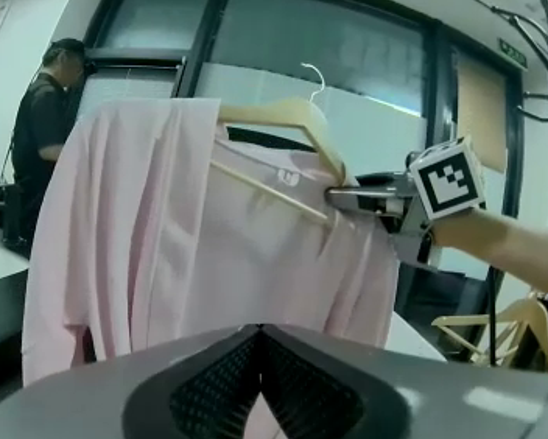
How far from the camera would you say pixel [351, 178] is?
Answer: The camera is 32.6 centimeters from pixel [351, 178].
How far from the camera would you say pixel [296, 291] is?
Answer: The camera is 31.3 centimeters from pixel [296, 291].
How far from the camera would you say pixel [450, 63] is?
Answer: The camera is 129.6 centimeters from pixel [450, 63].
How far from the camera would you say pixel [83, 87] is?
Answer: The camera is 128.4 centimeters from pixel [83, 87].
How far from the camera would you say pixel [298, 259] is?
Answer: The camera is 31.2 centimeters from pixel [298, 259].
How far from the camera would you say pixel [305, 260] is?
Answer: The camera is 31.5 centimeters from pixel [305, 260].
